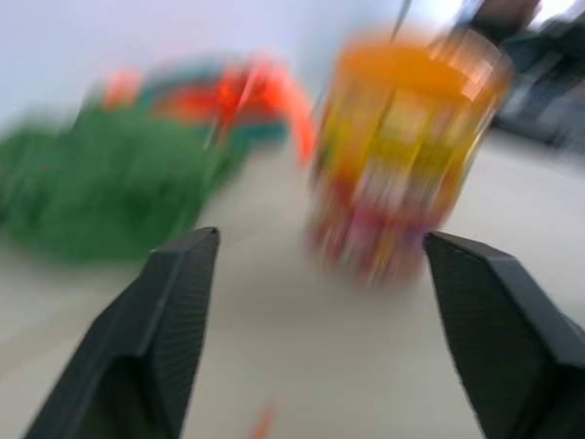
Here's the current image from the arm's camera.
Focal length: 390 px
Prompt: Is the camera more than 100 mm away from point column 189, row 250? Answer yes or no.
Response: no

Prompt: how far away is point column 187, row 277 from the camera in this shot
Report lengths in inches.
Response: approx. 3.0 in

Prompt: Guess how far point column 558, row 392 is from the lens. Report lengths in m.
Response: approx. 0.061 m

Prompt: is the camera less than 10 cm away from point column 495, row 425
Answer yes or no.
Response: yes

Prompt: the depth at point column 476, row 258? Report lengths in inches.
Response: approx. 3.0 in

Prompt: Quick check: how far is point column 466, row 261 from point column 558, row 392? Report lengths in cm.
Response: approx. 2.8 cm

